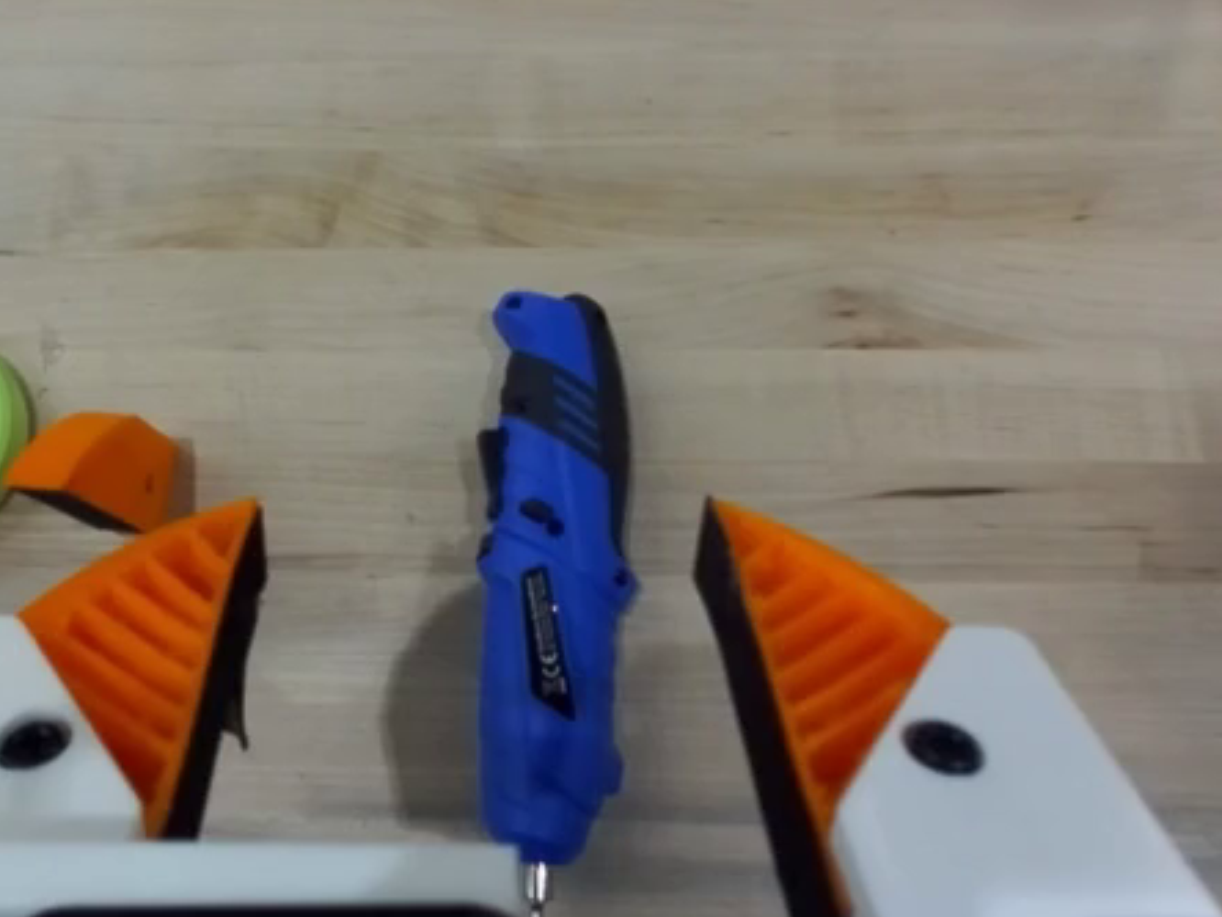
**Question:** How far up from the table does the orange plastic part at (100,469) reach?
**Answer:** ~7.7 centimeters.

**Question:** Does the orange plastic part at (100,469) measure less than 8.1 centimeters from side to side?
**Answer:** Yes.

